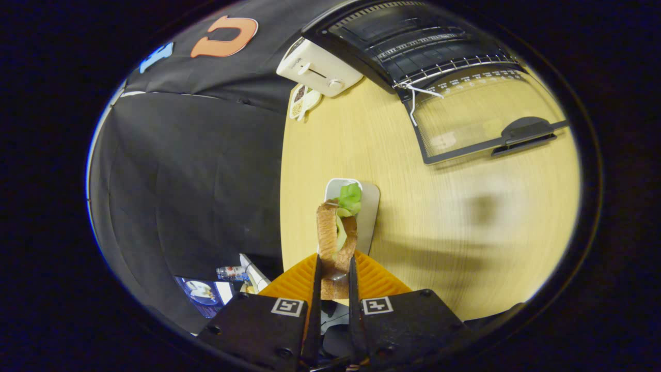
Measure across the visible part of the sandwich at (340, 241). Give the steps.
True size ≈ 3.2 cm
Opposite edges: (318, 240), (357, 242)
Apparent size = √((357 - 318)² + (242 - 240)²) = 39 px
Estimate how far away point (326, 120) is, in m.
0.372
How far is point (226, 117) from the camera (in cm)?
62.9
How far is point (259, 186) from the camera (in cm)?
85.1
